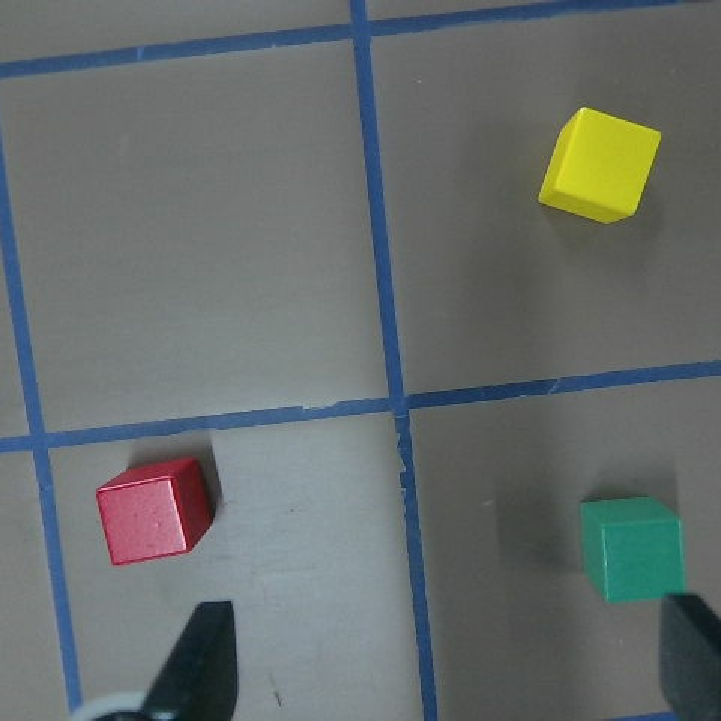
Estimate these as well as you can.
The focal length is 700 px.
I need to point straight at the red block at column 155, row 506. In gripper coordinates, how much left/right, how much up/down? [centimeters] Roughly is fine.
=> 15 to the left; 5 down
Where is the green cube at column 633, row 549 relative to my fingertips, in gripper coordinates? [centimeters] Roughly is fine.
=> 13 to the right; 8 down; 25 forward
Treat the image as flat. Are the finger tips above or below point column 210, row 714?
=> Above.
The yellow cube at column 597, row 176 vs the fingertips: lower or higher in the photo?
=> Higher.
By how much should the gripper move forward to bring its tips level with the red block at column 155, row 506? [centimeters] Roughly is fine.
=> 24
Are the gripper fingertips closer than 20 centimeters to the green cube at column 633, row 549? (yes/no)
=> No.
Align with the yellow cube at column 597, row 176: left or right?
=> right
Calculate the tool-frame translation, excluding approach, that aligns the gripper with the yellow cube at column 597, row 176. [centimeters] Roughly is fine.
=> 10 to the right; 14 up
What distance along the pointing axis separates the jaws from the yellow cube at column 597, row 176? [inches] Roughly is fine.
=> 10
